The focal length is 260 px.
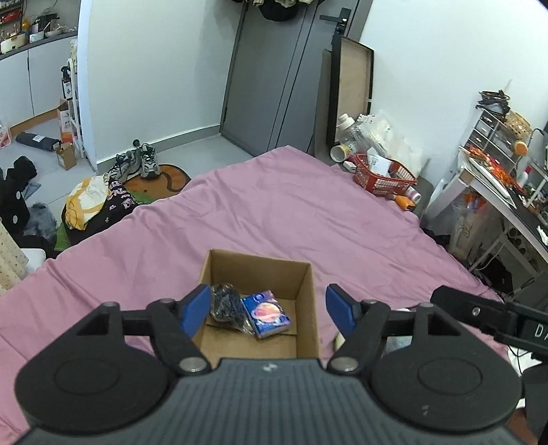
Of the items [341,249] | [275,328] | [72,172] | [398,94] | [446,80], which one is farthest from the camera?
[72,172]

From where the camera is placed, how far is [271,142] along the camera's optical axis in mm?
1506

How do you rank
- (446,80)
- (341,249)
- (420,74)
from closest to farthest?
(341,249) < (446,80) < (420,74)

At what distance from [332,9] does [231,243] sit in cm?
117.9

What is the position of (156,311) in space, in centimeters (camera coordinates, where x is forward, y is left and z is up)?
(8.4, 4.3, -3.3)

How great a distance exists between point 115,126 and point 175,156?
0.423m

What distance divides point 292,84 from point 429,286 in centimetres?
117.2

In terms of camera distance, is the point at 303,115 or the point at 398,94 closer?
the point at 398,94

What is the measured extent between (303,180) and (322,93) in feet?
1.112

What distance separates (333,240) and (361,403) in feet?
1.668

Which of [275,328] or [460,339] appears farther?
[275,328]

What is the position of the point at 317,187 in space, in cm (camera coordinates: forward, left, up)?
(66.4, -11.3, 9.1)

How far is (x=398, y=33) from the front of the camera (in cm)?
78.0

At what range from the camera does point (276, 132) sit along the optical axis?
1.450 m

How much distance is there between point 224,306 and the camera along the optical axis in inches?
13.10

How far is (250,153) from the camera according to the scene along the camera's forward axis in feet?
5.375

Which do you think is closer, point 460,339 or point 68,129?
point 460,339

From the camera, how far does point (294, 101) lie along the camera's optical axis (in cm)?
128.1

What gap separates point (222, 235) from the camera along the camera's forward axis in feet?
1.596

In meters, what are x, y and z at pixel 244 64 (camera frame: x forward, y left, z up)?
(1.358, 0.171, 0.962)

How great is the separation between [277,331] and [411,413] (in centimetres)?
33.1

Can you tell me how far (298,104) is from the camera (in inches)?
50.31

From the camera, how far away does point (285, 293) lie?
402mm
